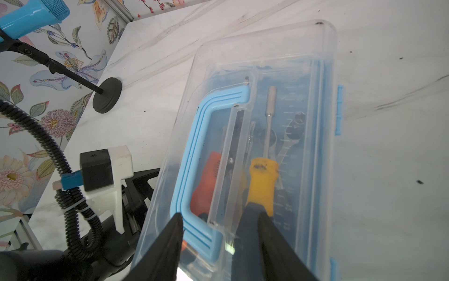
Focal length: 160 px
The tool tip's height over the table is 15 cm.
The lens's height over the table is 24 cm.
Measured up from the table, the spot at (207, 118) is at 12 cm.
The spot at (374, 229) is 0 cm above the table.
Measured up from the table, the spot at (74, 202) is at 14 cm.
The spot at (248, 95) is 12 cm above the table.
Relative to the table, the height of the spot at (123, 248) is 8 cm.
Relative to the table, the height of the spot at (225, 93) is 13 cm.
